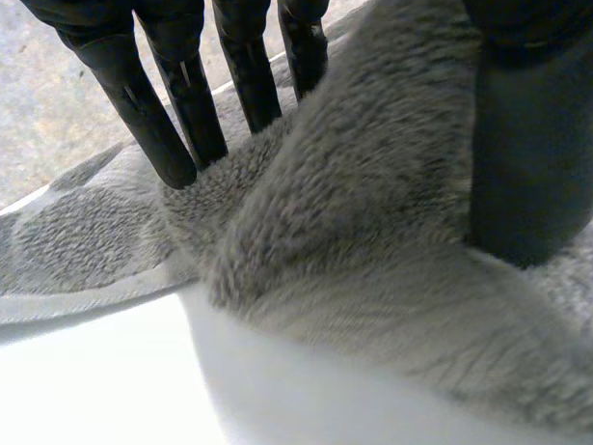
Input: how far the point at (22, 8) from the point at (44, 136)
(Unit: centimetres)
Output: roughly 15.3 cm
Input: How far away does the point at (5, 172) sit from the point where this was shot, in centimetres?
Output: roughly 51.2 cm
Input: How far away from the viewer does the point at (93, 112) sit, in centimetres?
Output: roughly 53.1 cm
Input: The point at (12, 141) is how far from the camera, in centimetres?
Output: roughly 50.4 cm
